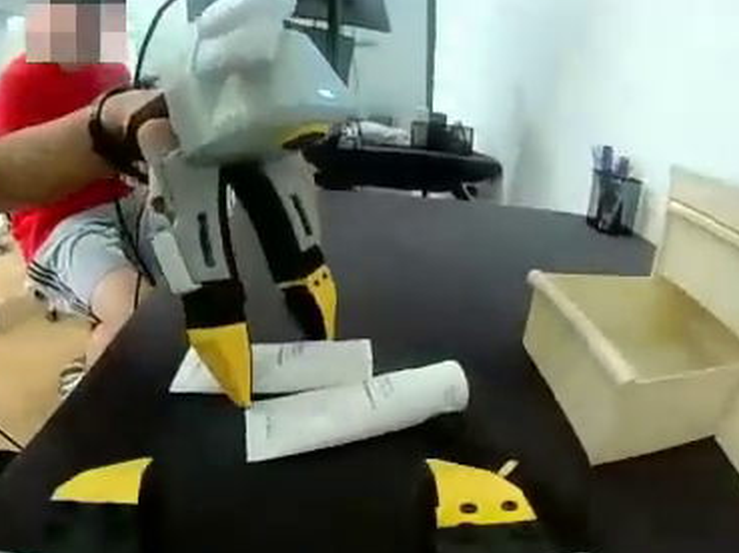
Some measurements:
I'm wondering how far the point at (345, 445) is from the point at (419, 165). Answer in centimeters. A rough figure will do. 120 centimetres
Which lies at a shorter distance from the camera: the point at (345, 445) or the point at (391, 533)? The point at (391, 533)
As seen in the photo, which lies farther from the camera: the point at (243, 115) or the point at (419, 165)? The point at (419, 165)
